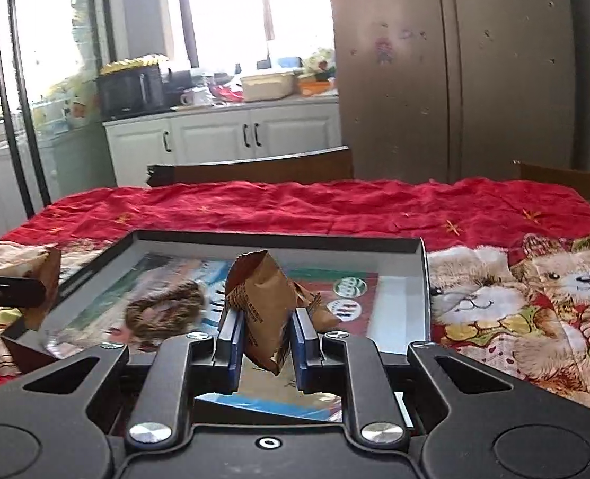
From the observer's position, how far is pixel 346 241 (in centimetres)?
37.0

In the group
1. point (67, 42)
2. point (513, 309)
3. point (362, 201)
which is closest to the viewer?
point (513, 309)

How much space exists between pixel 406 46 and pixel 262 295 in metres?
1.307

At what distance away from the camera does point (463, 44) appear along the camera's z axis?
3.725ft

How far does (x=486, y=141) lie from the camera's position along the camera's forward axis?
4.092 feet

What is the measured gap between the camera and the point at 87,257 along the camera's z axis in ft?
1.505

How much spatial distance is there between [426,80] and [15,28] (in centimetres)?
185.3

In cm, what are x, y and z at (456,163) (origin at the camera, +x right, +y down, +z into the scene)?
(57.8, -26.5, 130.7)

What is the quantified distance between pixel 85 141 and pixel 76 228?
5.906ft

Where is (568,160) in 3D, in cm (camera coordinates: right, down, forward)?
(102.3, -27.9, 119.0)

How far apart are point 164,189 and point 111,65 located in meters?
1.717

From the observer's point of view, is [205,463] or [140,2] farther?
[140,2]

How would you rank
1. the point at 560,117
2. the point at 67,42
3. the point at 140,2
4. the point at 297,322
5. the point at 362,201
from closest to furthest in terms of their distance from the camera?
1. the point at 297,322
2. the point at 362,201
3. the point at 560,117
4. the point at 67,42
5. the point at 140,2

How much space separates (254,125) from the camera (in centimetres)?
180.0

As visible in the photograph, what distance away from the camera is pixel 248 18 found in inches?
79.48

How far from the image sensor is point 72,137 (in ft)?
6.312

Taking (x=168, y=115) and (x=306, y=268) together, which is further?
(x=168, y=115)

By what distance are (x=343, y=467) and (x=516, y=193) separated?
56.0cm

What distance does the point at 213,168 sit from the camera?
2.794 feet

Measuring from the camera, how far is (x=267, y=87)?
1853mm

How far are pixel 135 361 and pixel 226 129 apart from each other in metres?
1.863

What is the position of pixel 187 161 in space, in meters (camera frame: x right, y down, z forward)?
(-0.552, -0.401, 1.956)

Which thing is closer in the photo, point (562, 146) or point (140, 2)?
point (562, 146)
